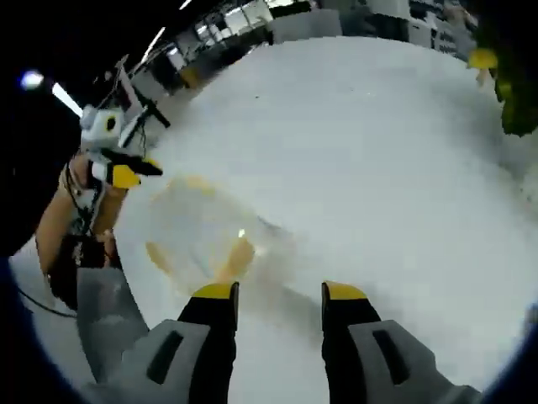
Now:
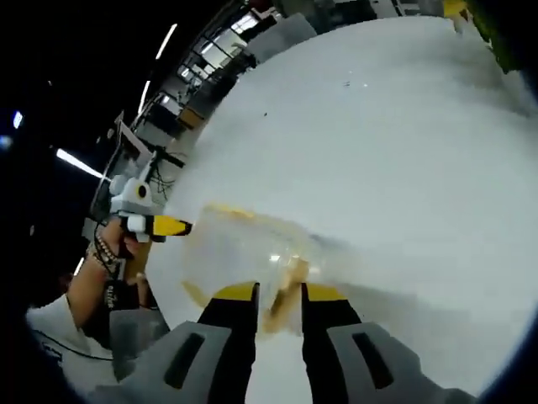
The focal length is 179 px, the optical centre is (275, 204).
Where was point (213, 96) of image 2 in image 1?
[219, 61]
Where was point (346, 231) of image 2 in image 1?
[301, 227]
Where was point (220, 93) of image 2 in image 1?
[227, 60]
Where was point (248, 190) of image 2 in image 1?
[223, 165]
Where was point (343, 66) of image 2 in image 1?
[352, 72]
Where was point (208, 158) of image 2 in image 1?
[195, 123]
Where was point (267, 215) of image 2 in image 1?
[234, 194]
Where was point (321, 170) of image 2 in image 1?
[294, 165]
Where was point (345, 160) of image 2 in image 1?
[319, 163]
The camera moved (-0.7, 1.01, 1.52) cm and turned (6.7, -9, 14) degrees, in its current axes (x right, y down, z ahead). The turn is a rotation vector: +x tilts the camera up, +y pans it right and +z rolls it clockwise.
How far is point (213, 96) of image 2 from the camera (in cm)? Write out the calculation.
In image 1: (219, 61)
Lens distortion: too large to triangulate
Estimated depth: about 428.6 cm
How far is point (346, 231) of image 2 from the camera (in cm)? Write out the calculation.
In image 1: (301, 227)
Lens distortion: small
Corrected for the turn = (301, 227) rotated by (-6.7, 9, -14) degrees = (339, 239)
Disparity in y = 239 - 231 = 8 px, too small to triangulate
Estimated depth: about 18.0 cm
